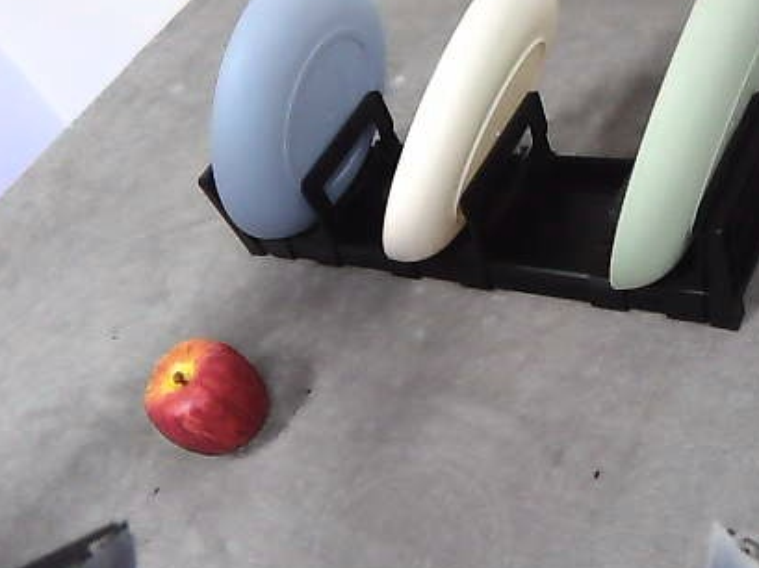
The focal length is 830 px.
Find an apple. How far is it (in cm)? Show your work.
Location: (206, 400)
Edges: (163, 355), (249, 441)
Span in the image = sqrt((249 - 163)^2 + (441 - 355)^2) = 122 px
Physical span ≈ 7.7 cm
Distance from the camera = focal length * physical span / span in the image = 830 * 7.7 / 122 = 52.4 cm
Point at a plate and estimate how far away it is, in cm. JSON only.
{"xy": [305, 52], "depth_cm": 51.8}
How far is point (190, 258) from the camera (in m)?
0.71
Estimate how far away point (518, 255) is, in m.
0.56
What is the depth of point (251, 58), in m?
0.49
